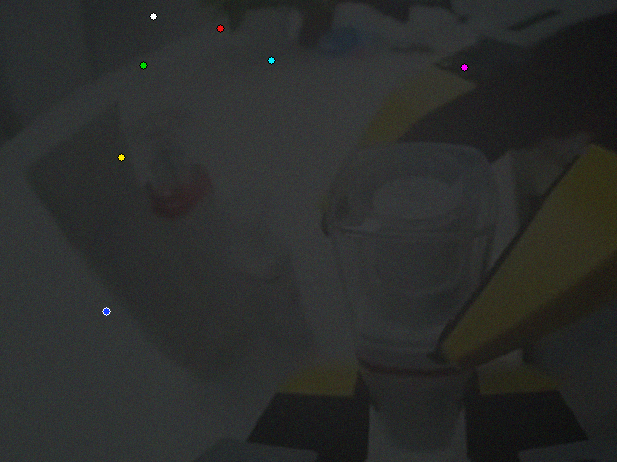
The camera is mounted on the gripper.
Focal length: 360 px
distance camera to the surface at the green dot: 97.8cm
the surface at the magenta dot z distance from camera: 7.8cm
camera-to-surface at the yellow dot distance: 15.6cm
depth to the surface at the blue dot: 29.4cm
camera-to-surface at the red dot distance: 131.2cm
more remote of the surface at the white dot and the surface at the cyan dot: the surface at the white dot
